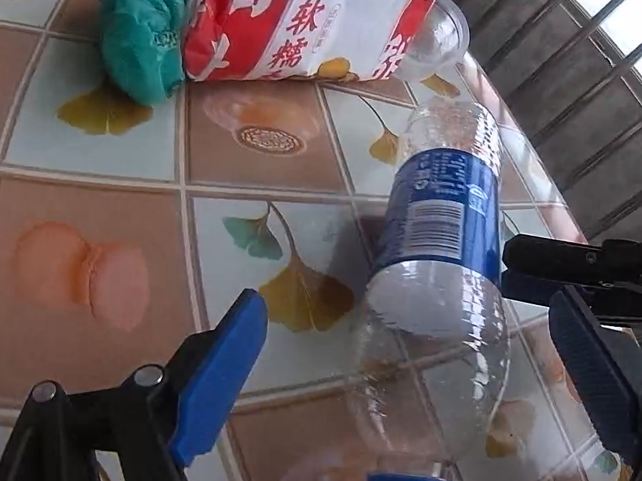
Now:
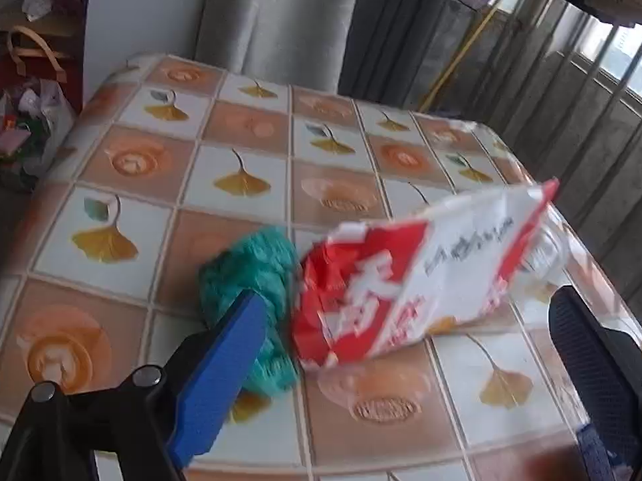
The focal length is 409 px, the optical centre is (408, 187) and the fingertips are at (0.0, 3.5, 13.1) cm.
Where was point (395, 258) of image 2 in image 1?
out of view
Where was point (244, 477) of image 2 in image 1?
[109, 190]
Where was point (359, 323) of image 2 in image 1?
out of view
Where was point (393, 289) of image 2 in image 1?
out of view
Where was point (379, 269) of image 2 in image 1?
out of view
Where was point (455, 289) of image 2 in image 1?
[356, 17]
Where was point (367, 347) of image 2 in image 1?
[261, 44]
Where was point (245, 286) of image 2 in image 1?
out of view
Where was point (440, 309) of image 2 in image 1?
[337, 38]
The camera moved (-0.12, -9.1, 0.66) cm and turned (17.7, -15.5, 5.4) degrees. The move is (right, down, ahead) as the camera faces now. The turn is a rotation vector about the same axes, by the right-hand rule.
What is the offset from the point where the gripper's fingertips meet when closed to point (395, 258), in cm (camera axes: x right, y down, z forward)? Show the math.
In image 1: out of view, so can't triangulate
Depth by eye ≈ 17.3 cm
Right of the camera = (x − centre x) × depth ÷ focal length = (395 − 408) × 17.3 ÷ 409 = -0.5 cm
Down from the camera = (y − centre y) × depth ÷ focal length = (258 − 187) × 17.3 ÷ 409 = 3.0 cm
Offset = (right, down, depth) − fingertips = (-0.5, 3.0, 17.3) − (0.0, 3.5, 13.1) = (-0.5, -0.5, 4.2) cm
If I closed now, would that point be between the fingertips? no
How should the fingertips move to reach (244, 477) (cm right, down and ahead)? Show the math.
In image 1: (109, 190)
Lens distortion: too large to triangulate
Depth by eye ≈ 16.0 cm
Right of the camera ≈ -8.5 cm
Down from the camera ≈ 15.1 cm
Offset = (right, down, depth) − fingertips = (-8.5, 15.1, 16.0) − (0.0, 3.5, 13.1) = (-8.5, 11.6, 2.9) cm
If I closed now, would that point be between the fingertips? no
